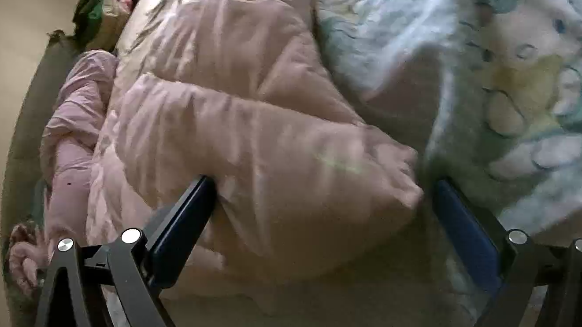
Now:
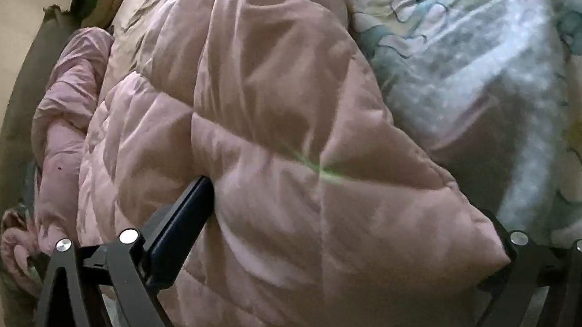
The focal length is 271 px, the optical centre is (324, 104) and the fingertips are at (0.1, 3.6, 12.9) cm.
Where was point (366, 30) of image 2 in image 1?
[324, 21]
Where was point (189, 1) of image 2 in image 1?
[183, 9]
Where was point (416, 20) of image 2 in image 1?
[365, 10]
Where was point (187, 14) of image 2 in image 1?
[182, 18]
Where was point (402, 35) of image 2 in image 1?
[354, 23]
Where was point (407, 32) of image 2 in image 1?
[358, 20]
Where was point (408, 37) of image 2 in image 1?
[358, 24]
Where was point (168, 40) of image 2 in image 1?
[167, 40]
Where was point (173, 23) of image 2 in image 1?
[172, 27]
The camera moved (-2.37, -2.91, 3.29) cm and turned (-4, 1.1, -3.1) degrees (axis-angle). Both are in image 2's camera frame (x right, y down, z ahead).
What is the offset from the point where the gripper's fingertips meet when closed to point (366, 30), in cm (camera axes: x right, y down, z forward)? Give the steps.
Same point in image 1: (324, 21)
Lens distortion: small
Without the rotation = (324, 21) rotated by (4, -1.1, 3.1) degrees = (324, 0)
Disparity in x = 324 - 366 = -42 px
Pixels from centre = 324 - 324 = 0 px
Depth = (focal length * move right - pixels from centre * move ahead) / disparity = (271 * (-2.37) - 0 * 3.29) / (-42) = (-642.27 - 0) / (-42) = -642.27 / (-42) = 15.3 cm
Right of the camera ~ 2.5 cm
Down from the camera ~ -4.4 cm
From the fingertips = (right, down, depth) - fingertips = (2.5, -4.4, 15.3) - (0.1, 3.6, 12.9) = (2.4, -8.0, 2.4) cm
Is that point where the fingertips would close? no
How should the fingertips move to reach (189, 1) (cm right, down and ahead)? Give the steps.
Same point in image 1: (183, 9)
Lens distortion: too large to triangulate
Estimated depth ~ 13.7 cm
Right of the camera ~ -8.0 cm
Down from the camera ~ -6.1 cm
From the fingertips = (right, down, depth) - fingertips = (-8.0, -6.1, 13.7) - (0.1, 3.6, 12.9) = (-8.1, -9.7, 0.8) cm
Is that point where the fingertips would close? no
